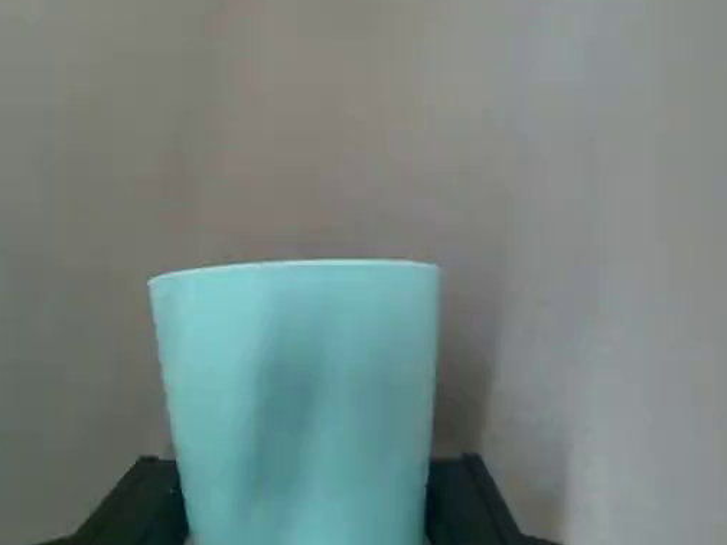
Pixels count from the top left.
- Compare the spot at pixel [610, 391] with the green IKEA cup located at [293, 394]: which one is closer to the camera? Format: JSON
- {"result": "green IKEA cup located at [293, 394]"}
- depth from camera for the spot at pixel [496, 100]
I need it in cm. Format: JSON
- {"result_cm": 19.4}
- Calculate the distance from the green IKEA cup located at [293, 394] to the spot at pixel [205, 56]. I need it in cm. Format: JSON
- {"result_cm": 15.0}
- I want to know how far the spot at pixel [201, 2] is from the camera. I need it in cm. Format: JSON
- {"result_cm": 21.6}
